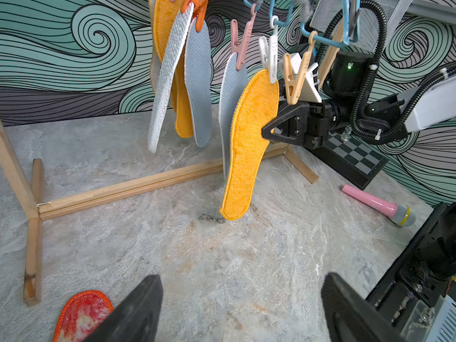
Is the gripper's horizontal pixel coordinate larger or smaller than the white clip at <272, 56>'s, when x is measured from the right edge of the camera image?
larger
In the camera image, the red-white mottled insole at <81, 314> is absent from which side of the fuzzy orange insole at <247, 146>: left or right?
right
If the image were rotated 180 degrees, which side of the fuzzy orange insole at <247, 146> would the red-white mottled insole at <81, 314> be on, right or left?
right
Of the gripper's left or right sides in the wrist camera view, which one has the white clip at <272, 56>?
right
